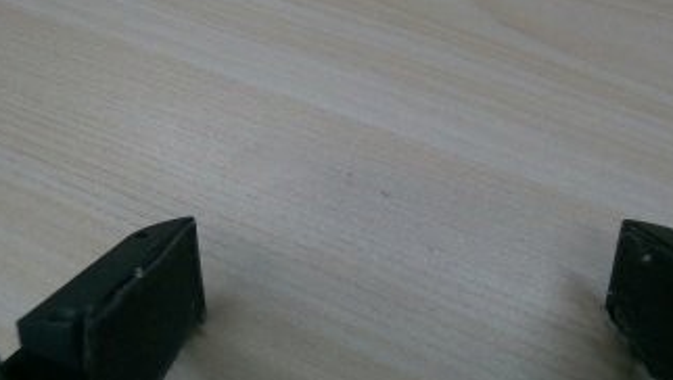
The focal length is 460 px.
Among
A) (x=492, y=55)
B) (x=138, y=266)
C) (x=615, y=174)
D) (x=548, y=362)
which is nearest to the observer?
(x=138, y=266)

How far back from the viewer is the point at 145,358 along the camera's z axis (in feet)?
0.228

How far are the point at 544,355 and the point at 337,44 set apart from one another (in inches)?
4.17

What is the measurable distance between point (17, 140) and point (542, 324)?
0.145 metres

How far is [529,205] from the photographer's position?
11.5cm

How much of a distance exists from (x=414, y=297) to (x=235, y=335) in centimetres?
4.2

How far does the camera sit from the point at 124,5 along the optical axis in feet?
0.514

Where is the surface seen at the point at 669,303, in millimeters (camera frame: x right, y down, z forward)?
(54, 19, 70)

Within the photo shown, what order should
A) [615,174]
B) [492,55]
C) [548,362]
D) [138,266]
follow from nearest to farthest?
[138,266] → [548,362] → [615,174] → [492,55]

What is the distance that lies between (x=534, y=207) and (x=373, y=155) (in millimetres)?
44

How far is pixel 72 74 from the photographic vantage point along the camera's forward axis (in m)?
0.142

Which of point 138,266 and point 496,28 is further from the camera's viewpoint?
point 496,28

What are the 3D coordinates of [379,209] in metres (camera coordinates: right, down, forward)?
(0.011, 0.005, 0.116)

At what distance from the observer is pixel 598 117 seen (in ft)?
0.418

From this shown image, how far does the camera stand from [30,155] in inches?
5.04

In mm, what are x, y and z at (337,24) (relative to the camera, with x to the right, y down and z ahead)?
(1, -54, 149)

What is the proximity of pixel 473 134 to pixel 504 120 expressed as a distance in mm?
11

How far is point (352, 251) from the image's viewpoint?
0.363 ft

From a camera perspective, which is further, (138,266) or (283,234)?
(283,234)

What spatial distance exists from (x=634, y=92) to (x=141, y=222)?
14.4cm

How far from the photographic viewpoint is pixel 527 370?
0.312ft

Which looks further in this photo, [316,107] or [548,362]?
[316,107]

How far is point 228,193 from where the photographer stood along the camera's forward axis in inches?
4.73
